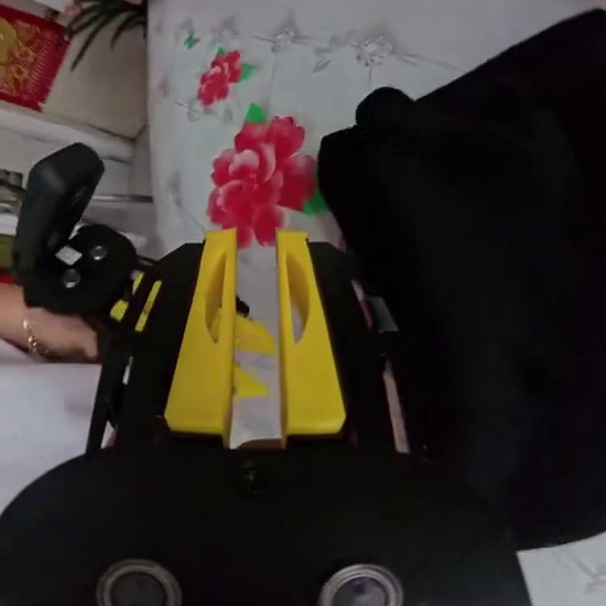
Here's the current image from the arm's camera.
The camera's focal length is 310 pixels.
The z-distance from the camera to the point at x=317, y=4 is 20.7 cm.
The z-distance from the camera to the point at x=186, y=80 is 31.3 cm.
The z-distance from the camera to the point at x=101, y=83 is 111.3 cm.
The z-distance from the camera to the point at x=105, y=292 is 15.6 cm.
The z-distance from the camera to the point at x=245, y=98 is 26.1 cm.
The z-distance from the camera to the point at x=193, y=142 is 30.4 cm.
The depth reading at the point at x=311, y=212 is 23.0 cm.
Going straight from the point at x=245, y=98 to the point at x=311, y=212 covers 15.2 cm.
